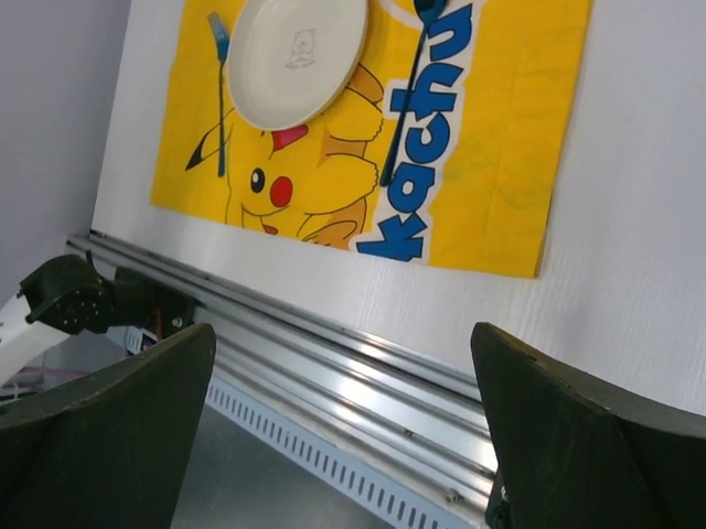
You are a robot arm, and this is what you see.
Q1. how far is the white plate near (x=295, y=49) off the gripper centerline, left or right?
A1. 6.0 cm left.

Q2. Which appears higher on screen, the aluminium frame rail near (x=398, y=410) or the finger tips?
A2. The finger tips.

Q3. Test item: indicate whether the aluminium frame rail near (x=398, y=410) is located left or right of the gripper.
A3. Right.

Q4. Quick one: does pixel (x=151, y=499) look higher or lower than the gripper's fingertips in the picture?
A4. Lower.

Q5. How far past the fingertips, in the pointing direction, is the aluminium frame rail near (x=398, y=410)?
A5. 7.3 cm.

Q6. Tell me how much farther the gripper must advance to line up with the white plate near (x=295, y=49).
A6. 42.2 cm.

